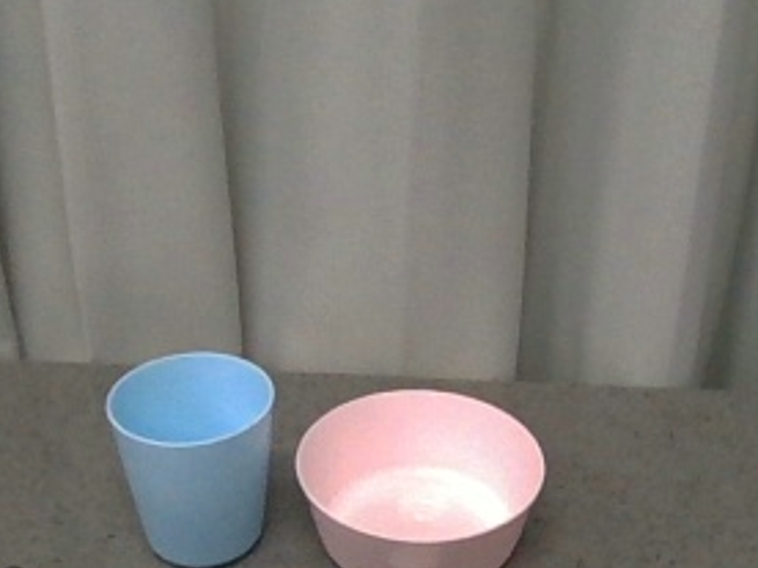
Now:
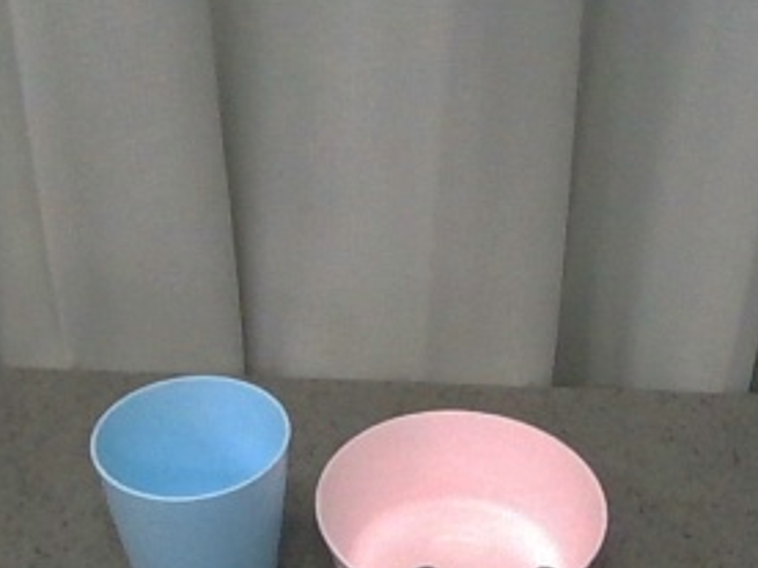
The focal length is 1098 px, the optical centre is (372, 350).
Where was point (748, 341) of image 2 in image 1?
[688, 341]
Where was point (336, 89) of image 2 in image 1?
[322, 115]
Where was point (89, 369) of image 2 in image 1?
[106, 362]
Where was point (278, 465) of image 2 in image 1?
[264, 422]
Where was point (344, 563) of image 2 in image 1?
[319, 508]
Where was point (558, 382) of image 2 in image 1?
[520, 377]
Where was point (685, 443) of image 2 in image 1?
[628, 427]
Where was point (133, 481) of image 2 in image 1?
[139, 430]
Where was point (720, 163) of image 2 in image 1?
[655, 181]
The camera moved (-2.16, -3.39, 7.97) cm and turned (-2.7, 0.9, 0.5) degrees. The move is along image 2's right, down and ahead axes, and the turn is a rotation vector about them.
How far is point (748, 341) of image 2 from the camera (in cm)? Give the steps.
Match in image 1: (688, 341)
Lens distortion: small
Without the rotation = (688, 341) rotated by (2.7, -0.9, -0.5) degrees = (670, 287)
Shift in x = 670 - 748 = -78 px
Pixels from centre = 670 - 372 = 298 px
Depth = (focal length × move right - pixels from centre × move ahead) / shift = (1098 × (-2.16) - 298 × 7.97) / (-78) = (-2371.68 - 2375.06) / (-78) = -4746.74 / (-78) = 60.9 cm
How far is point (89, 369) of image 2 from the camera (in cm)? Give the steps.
Match in image 1: (106, 362)
Lens distortion: small
Without the rotation = (106, 362) rotated by (2.7, -0.9, -0.5) degrees = (87, 313)
Shift in y = 313 - 369 = -56 px
Pixels from centre = 313 - 350 = -37 px
Depth = (focal length × move down - pixels from centre × move ahead) / shift = (1098 × (-3.39) - (-37) × 7.97) / (-56) = (-3722.22 - (-294.89)) / (-56) = -3427.33 / (-56) = 61.2 cm
